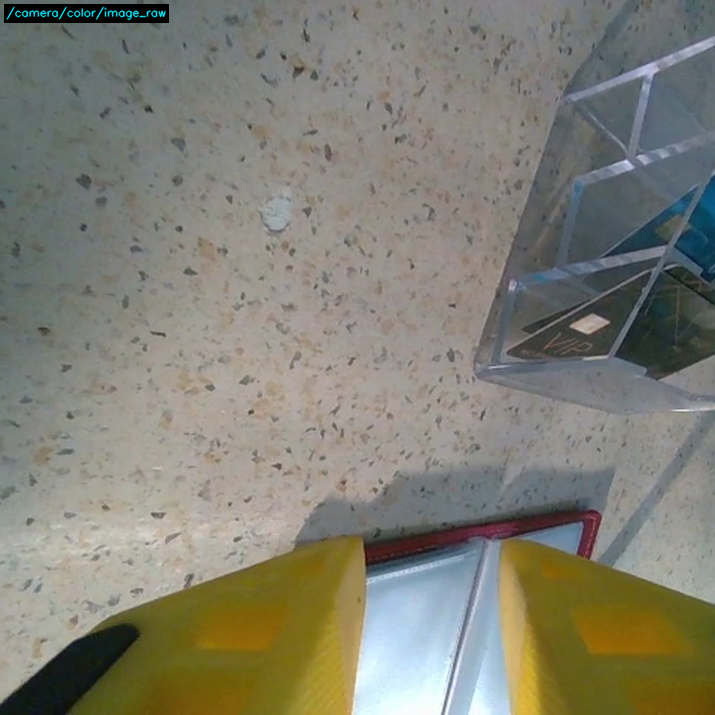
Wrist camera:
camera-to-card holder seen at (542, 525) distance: 0.235 meters
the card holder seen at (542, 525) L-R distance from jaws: Right 0.045 meters
